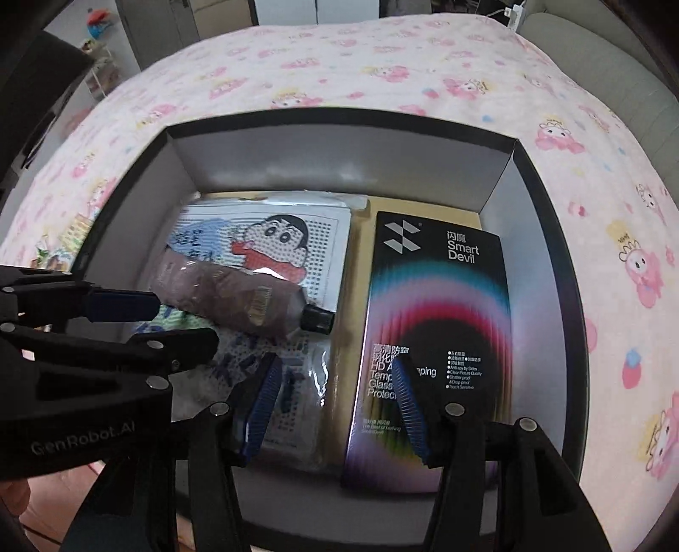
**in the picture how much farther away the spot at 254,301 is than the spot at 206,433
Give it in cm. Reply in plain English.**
Along the viewing axis, the spot at 254,301 lies beyond the spot at 206,433 by 8.5 cm.

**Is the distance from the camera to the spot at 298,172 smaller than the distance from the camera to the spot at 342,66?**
yes

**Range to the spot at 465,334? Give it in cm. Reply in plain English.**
The image puts the spot at 465,334 at a depth of 14.8 cm.

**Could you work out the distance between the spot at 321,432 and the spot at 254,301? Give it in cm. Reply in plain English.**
A straight line from the spot at 321,432 to the spot at 254,301 would be 8.7 cm long.

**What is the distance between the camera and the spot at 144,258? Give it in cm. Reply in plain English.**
The camera sees the spot at 144,258 at a depth of 19.2 cm.

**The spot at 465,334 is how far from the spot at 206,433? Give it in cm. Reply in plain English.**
Going straight from the spot at 206,433 to the spot at 465,334 covers 14.8 cm.

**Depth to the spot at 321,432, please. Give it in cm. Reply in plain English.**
The camera's distance to the spot at 321,432 comes out to 13.9 cm.

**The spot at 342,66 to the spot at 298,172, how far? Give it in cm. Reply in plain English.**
The distance of the spot at 342,66 from the spot at 298,172 is about 39.6 cm.

